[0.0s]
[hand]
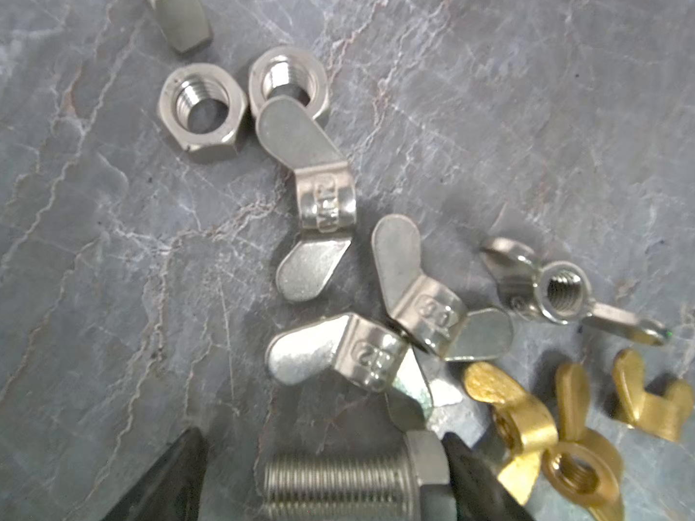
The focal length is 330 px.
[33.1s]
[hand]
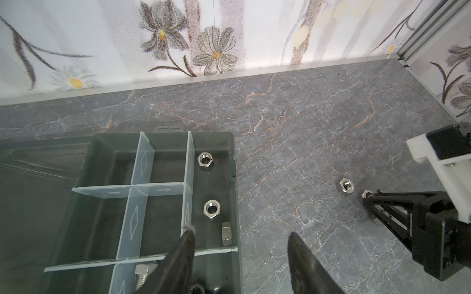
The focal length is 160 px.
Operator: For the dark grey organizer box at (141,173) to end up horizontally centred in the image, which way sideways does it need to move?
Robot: right
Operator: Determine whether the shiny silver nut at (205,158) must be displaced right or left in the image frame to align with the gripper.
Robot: right
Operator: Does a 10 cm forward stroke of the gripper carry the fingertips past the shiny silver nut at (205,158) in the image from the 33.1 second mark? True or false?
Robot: false
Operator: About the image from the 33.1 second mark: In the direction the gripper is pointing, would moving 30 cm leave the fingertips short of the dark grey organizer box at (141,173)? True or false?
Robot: false
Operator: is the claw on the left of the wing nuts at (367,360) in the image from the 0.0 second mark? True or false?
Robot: true
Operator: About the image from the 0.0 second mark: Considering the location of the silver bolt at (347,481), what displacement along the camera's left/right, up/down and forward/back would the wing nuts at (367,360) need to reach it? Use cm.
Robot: left 0.5, down 3.0 and forward 0.1
